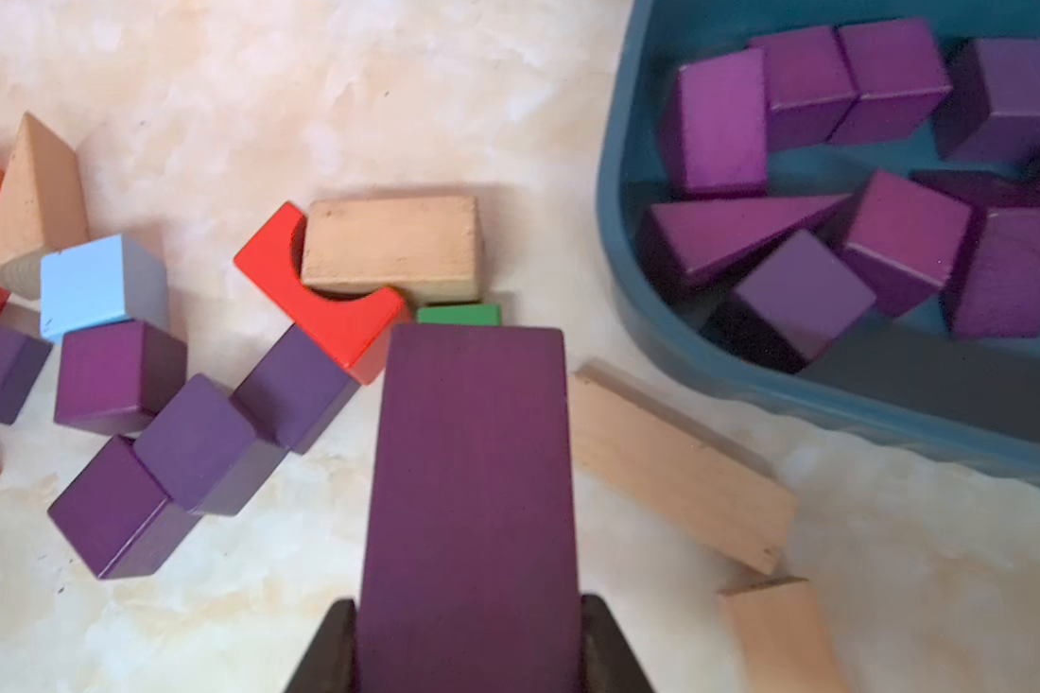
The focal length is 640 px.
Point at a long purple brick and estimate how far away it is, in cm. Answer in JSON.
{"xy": [469, 587], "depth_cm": 8.4}
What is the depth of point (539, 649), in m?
0.080
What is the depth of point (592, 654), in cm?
8.3
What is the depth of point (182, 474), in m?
0.196
